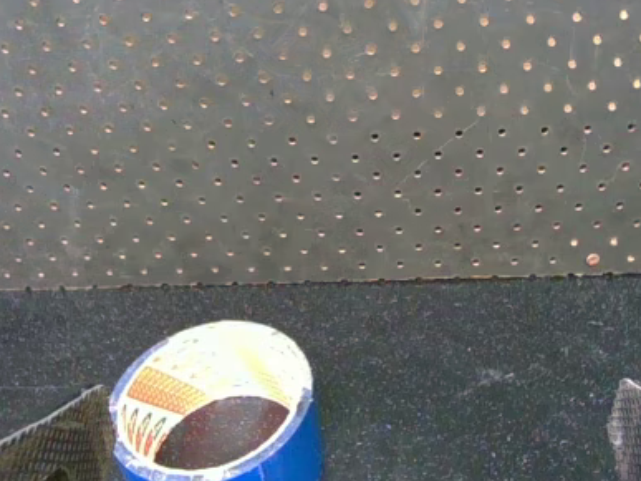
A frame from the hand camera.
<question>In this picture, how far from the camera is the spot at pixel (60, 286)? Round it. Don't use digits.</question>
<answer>forty-one centimetres</answer>
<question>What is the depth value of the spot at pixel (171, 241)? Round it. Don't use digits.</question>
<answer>thirty-eight centimetres</answer>
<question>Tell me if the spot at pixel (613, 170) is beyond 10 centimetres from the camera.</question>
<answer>yes</answer>
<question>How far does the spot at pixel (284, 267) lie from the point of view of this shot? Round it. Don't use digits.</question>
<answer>thirty-eight centimetres</answer>
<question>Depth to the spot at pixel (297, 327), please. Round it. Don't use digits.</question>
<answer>thirty-five centimetres</answer>
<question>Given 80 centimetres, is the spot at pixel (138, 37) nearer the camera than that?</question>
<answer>yes</answer>
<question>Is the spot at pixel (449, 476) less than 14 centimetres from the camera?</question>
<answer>no</answer>
